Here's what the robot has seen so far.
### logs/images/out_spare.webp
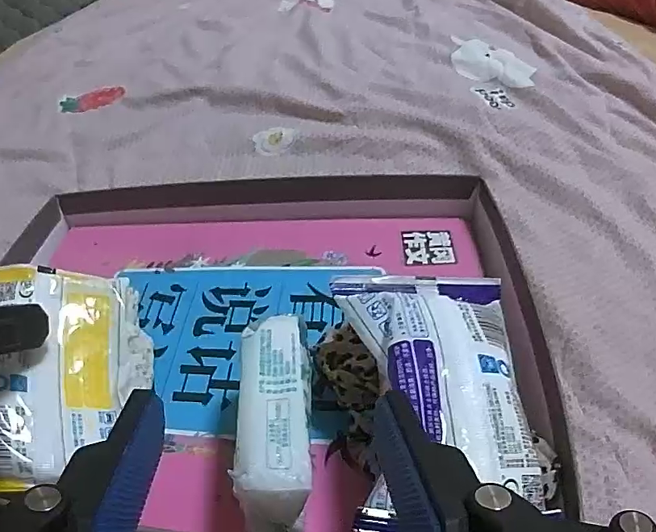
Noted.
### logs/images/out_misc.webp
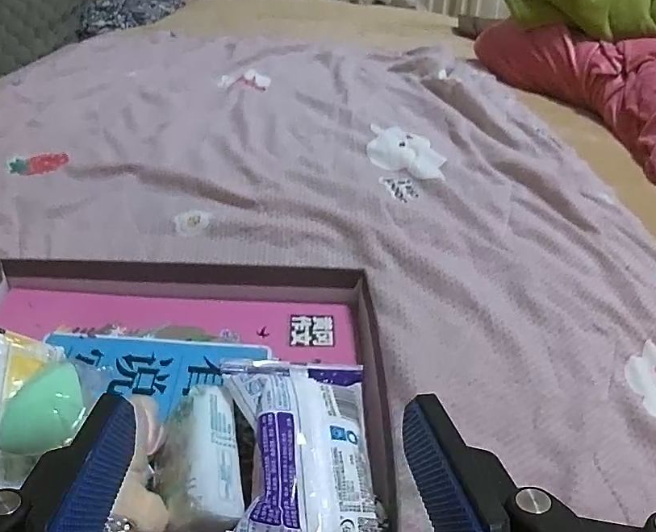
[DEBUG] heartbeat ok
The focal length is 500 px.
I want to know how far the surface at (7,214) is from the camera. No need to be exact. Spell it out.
forty-three centimetres
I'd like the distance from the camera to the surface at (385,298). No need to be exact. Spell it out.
thirty-eight centimetres
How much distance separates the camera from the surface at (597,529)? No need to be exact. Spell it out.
seven centimetres
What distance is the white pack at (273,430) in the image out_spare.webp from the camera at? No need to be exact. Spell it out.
fifteen centimetres
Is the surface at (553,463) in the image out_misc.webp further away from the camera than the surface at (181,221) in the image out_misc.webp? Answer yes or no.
no
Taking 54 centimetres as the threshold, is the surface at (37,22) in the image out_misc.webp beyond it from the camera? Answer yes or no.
yes
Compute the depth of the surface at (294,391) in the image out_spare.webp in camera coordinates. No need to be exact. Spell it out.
seventeen centimetres
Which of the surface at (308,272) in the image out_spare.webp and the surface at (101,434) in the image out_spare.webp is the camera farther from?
the surface at (308,272) in the image out_spare.webp
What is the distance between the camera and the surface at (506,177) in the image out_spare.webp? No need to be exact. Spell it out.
thirty-four centimetres
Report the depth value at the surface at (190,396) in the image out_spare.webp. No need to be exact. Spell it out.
twenty-three centimetres
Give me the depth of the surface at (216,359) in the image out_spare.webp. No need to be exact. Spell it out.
twenty-four centimetres
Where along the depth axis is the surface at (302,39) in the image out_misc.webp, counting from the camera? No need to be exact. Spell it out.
one hundred three centimetres
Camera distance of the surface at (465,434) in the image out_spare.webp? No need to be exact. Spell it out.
fifteen centimetres
